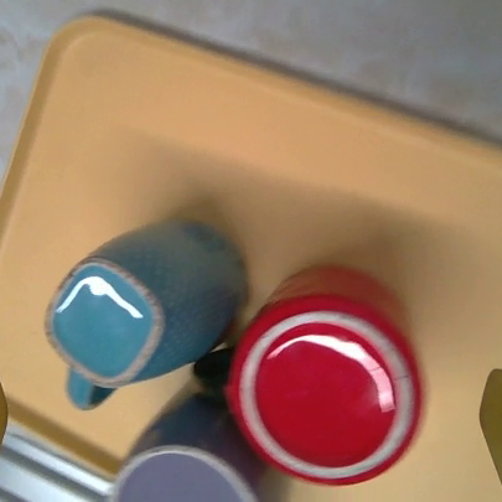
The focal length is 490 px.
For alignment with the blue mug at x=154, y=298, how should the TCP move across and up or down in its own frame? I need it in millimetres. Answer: It's 36 mm left and 47 mm down.
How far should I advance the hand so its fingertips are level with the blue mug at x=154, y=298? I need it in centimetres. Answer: Around 9.6 cm to go.
